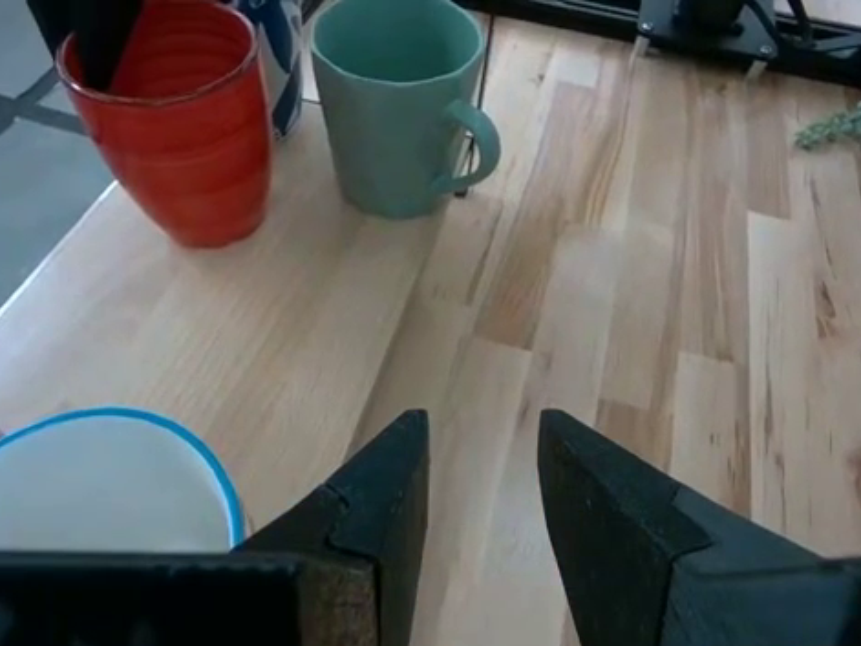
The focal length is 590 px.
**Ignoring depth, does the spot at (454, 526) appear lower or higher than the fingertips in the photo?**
Lower

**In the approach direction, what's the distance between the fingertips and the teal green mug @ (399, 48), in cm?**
About 27.3 centimeters

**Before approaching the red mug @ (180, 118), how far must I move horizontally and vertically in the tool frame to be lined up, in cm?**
12.1 centimeters to the left, then 5.6 centimeters up

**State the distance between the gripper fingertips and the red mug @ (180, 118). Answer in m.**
About 0.218 meters

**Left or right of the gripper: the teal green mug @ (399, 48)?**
Left

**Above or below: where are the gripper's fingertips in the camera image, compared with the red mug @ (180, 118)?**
Below

